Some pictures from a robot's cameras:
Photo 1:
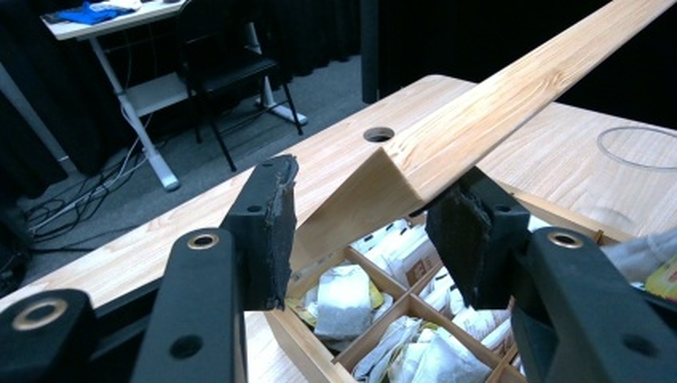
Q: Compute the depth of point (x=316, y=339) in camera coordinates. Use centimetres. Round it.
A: The z-distance from the camera to point (x=316, y=339) is 22 centimetres.
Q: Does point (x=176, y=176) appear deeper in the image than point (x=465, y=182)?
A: yes
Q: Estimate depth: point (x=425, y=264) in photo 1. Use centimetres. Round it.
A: Point (x=425, y=264) in photo 1 has a depth from the camera of 27 centimetres.
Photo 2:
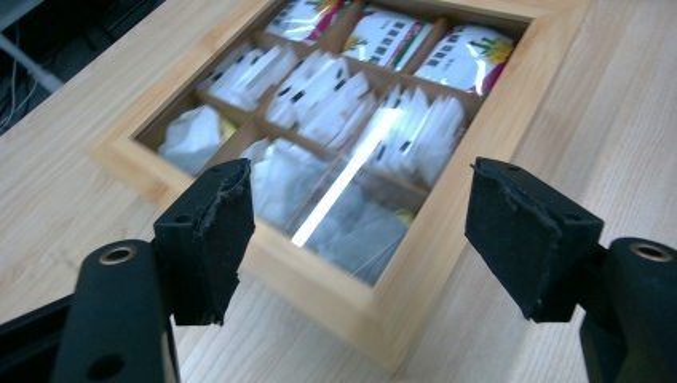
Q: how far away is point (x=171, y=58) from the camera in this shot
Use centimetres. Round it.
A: From the viewpoint of this photo, point (x=171, y=58) is 40 centimetres away.
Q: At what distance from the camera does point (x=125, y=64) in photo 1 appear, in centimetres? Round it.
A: From where the picture was taken, point (x=125, y=64) in photo 1 is about 182 centimetres away.
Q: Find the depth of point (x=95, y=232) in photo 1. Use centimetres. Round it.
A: Point (x=95, y=232) in photo 1 lies at roughly 151 centimetres from the camera.
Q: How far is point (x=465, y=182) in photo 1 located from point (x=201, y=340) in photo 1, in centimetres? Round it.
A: The estimated distance from point (x=201, y=340) in photo 1 to point (x=465, y=182) in photo 1 is 7 centimetres.
